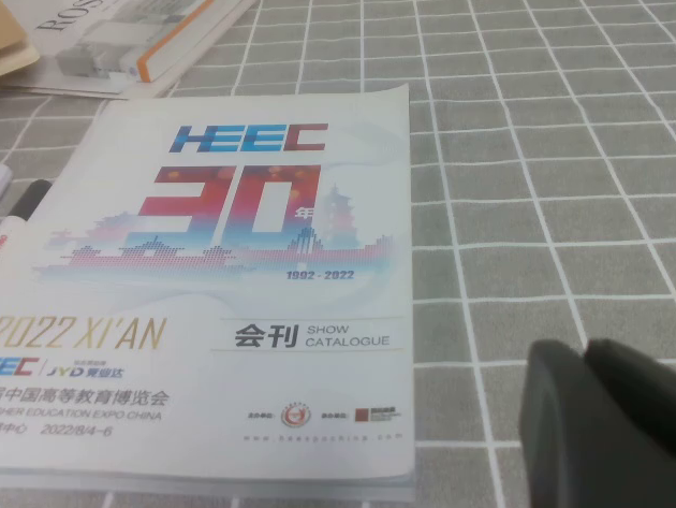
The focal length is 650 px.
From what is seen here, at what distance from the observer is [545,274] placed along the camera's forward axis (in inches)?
12.41

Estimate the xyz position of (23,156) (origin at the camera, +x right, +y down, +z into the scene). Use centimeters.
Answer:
(-21.4, -6.6, 44.2)

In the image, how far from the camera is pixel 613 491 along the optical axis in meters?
0.07

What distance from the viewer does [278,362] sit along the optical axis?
0.908ft

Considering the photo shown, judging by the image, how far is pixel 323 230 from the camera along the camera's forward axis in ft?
1.12

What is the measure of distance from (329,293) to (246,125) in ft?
0.57

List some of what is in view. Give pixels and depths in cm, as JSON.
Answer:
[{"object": "HEEC catalogue", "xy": [210, 265], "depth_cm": 32.7}]

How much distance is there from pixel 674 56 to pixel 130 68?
405mm

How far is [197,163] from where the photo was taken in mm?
401

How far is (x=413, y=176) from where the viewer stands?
0.39 meters

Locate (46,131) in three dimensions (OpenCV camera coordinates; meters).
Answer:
(-0.209, -0.088, 0.467)

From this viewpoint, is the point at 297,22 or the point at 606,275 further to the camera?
the point at 297,22

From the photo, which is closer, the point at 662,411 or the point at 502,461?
the point at 662,411

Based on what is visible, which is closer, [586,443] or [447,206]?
[586,443]

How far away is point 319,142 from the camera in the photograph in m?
0.41

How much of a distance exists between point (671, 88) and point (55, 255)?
1.320 ft

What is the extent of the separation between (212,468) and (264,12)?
1.584 ft

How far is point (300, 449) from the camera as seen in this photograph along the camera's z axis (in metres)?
0.24
